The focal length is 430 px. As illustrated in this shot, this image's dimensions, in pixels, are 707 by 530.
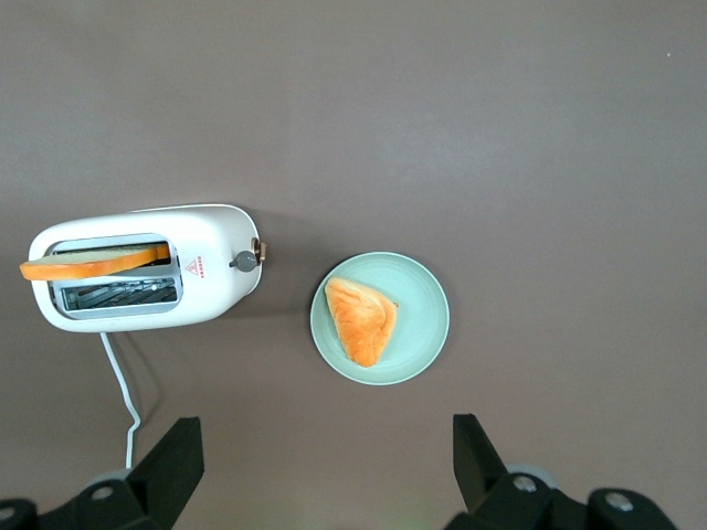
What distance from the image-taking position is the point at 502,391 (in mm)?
643

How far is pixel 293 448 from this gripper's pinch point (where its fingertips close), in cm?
56.6

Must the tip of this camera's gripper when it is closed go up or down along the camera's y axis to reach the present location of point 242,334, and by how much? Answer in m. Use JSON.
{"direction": "down", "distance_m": 0.048}

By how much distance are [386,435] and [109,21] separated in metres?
0.71

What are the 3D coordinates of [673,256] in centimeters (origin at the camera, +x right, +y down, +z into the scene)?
(45.4, -1.4, 60.8)

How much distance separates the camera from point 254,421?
65.6 centimetres

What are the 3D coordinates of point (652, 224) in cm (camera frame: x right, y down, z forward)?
(41.9, -5.9, 60.1)

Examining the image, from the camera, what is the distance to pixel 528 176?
59.3 centimetres

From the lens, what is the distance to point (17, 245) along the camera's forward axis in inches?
24.41

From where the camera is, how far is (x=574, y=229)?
1.981 feet

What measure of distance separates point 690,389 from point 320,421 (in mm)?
564

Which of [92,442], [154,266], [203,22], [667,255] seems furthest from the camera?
[92,442]

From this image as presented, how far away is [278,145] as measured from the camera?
59.3 centimetres

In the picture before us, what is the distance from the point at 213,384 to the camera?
2.128ft

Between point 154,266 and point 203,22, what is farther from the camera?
point 203,22

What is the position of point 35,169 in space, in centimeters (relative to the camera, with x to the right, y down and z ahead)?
(-46.2, -13.9, 60.3)

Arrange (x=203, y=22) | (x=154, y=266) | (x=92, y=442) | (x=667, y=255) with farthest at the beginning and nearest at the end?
1. (x=92, y=442)
2. (x=667, y=255)
3. (x=203, y=22)
4. (x=154, y=266)

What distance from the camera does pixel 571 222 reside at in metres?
0.60

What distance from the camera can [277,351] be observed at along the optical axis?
2.095 feet

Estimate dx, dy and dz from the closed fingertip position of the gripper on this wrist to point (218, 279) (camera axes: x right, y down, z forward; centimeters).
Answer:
(-14.3, -3.8, 31.0)

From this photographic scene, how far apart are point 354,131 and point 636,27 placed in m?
0.40

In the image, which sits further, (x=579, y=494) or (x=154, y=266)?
(x=579, y=494)

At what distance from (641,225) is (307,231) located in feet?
1.56

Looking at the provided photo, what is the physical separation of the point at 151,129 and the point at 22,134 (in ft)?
0.61

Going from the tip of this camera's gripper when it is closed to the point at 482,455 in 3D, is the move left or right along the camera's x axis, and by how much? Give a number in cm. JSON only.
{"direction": "right", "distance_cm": 4.2}

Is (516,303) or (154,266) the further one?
(516,303)

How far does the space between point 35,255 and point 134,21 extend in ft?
1.13
